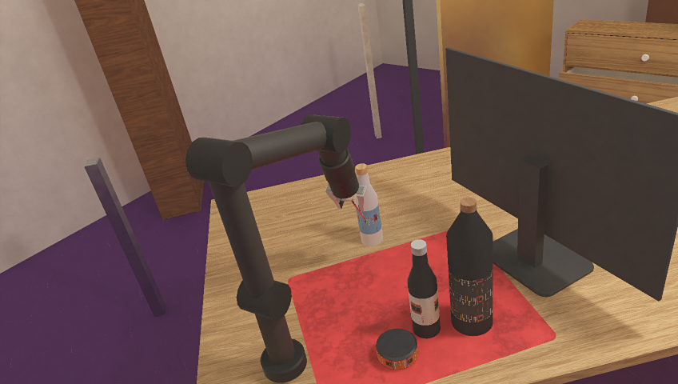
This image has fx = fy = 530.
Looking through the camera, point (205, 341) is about 121.4 cm away.
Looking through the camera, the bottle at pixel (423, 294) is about 105.2 cm away.
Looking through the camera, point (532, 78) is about 105.3 cm away.
